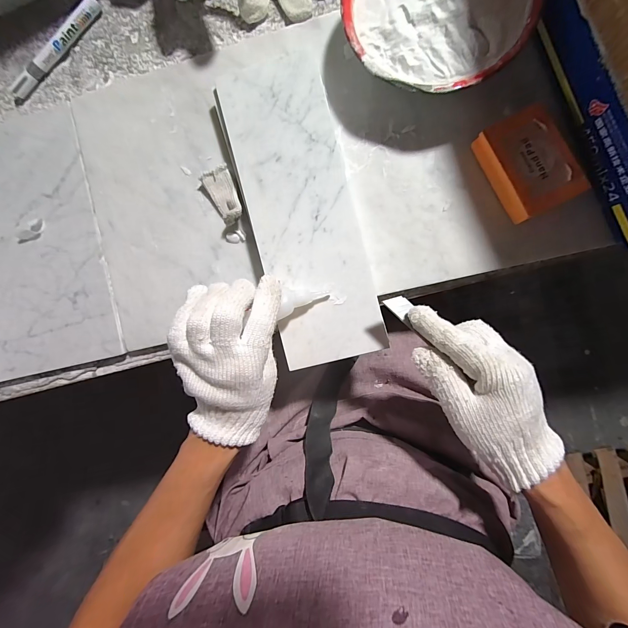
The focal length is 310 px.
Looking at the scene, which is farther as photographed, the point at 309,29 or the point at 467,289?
the point at 467,289

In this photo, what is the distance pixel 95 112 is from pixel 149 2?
0.142 metres

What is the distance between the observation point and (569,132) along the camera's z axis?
305 millimetres

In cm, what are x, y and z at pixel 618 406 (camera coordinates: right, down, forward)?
(95.9, 29.3, 98.8)

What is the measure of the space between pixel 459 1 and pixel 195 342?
1.188 feet

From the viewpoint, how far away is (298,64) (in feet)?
1.011

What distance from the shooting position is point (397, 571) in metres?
0.180

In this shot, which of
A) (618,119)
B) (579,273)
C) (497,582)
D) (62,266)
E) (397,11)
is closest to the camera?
(497,582)

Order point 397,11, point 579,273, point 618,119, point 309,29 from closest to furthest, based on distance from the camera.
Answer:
point 618,119 < point 397,11 < point 309,29 < point 579,273

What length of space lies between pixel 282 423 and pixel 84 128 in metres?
0.422

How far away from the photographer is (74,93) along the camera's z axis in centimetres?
37.5

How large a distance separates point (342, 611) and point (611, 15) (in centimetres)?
42.5

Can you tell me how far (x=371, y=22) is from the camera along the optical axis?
11.37 inches

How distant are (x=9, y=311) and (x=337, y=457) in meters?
0.424

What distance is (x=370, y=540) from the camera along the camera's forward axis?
8.06 inches

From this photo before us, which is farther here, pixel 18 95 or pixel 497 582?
pixel 18 95

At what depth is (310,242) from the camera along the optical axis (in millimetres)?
312

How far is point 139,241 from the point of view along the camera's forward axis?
364 millimetres

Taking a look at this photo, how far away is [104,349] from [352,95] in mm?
398

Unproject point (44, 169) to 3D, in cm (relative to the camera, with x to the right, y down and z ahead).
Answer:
(-31.8, -17.0, 37.3)

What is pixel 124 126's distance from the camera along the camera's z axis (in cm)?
36.1

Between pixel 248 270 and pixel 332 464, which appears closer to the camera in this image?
pixel 332 464

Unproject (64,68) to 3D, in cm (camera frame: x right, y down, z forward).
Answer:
(-29.9, -29.4, 37.9)
